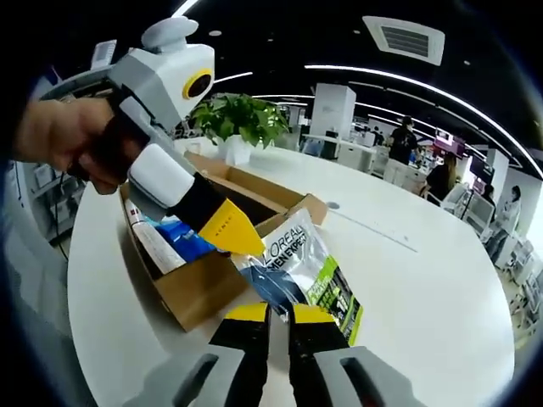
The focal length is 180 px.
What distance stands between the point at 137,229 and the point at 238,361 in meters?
0.219

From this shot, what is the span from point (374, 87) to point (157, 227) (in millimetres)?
5925

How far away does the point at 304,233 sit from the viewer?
0.546 ft

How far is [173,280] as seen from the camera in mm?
113

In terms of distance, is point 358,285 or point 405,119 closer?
point 358,285

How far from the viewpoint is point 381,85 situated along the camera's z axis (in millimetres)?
3364

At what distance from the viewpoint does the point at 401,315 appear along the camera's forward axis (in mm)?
182

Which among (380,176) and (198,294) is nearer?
(198,294)

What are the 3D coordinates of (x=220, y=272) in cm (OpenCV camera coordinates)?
(-5.4, 5.0, 15.4)

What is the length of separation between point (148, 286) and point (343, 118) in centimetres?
565.7

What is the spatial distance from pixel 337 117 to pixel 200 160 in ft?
17.676

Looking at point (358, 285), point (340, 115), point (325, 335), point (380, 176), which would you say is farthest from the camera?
point (340, 115)

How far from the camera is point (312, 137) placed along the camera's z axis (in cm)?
351.2

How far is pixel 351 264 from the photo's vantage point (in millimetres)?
271

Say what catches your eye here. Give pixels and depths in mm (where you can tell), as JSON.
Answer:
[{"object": "open shoe box", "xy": [199, 288], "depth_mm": 138}, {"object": "potted plant", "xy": [234, 119], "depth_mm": 556}, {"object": "counter", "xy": [425, 296]}, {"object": "broad white table", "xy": [441, 280]}]

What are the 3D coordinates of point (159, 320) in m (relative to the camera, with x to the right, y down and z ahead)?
(-0.136, 0.117, 0.148)

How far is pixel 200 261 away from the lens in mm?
130

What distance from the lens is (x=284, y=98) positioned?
5341 mm
